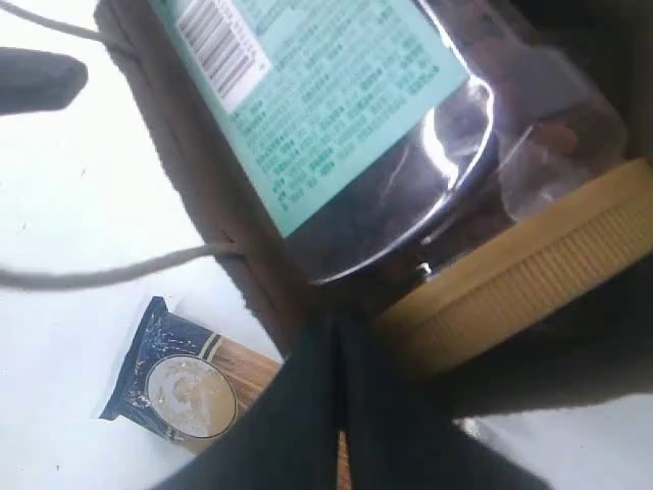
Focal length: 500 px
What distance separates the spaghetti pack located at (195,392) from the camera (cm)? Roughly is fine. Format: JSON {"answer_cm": 35}
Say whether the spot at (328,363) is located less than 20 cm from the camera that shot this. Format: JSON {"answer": true}
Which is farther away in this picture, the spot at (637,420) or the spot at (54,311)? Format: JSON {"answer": "spot at (54,311)"}
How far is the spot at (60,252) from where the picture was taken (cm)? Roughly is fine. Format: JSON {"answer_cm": 44}
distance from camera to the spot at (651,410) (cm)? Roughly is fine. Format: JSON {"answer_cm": 32}
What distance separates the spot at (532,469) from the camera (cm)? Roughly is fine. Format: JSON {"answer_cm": 33}
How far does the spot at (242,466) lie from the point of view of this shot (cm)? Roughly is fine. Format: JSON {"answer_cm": 6}
